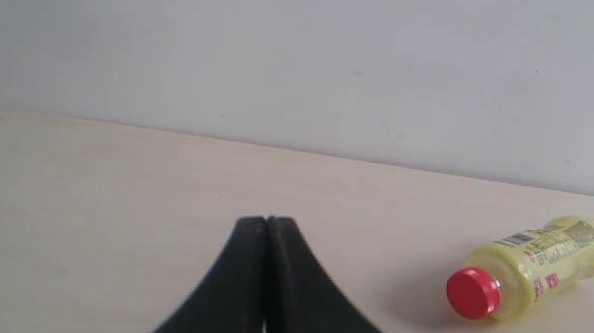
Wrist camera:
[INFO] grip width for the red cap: 4.2 centimetres.
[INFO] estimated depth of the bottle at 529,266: 43.8 centimetres.
